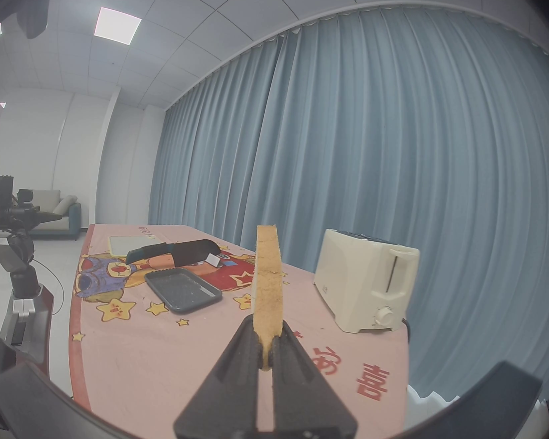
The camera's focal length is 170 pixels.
What's the depth of the surface at [321, 159] in this frame? Roughly is fine. Spell it out.

One hundred six centimetres

Where in the image can you see the bread?

[268, 279]

